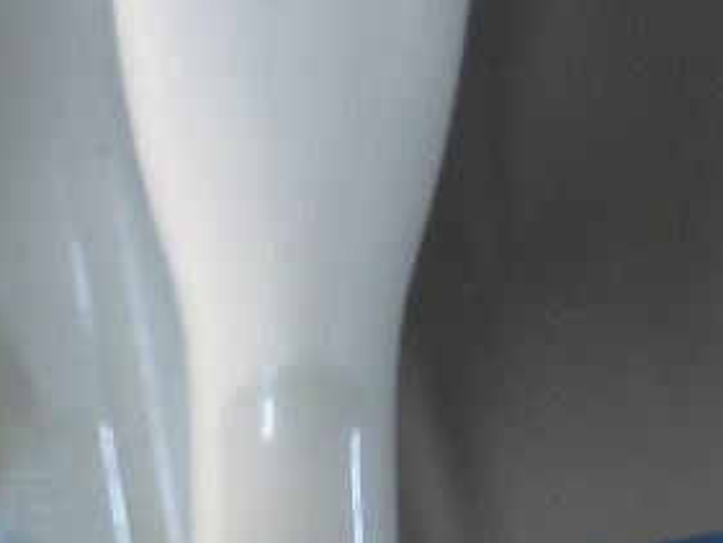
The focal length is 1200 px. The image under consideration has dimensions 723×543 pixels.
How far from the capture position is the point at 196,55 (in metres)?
0.13

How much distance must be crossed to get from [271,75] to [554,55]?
0.342 feet

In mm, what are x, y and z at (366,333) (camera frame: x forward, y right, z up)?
(135, 1, -7)

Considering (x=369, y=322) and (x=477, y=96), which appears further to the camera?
(x=477, y=96)

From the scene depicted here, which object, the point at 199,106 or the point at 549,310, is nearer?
the point at 199,106

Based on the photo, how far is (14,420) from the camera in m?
0.22

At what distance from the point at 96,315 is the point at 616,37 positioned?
4.16 inches

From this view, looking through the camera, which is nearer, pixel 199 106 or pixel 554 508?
pixel 199 106

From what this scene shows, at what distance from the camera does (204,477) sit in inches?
5.26

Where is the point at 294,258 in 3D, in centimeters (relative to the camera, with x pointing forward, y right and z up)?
(13.2, -0.7, 0.1)

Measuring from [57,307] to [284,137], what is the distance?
0.345 ft

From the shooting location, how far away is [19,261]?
0.22m

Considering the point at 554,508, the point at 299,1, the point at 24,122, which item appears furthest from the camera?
the point at 554,508

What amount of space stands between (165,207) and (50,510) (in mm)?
113

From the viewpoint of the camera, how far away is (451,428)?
234 mm

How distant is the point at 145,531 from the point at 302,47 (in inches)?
5.09

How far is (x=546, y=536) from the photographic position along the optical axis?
240mm

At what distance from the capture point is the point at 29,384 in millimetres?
224

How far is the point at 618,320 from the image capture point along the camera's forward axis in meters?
0.23

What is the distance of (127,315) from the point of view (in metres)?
0.22

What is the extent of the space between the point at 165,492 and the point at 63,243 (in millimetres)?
53

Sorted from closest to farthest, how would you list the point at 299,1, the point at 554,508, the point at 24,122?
the point at 299,1 < the point at 24,122 < the point at 554,508

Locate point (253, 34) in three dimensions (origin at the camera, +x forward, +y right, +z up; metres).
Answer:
(0.131, -0.012, 0.025)
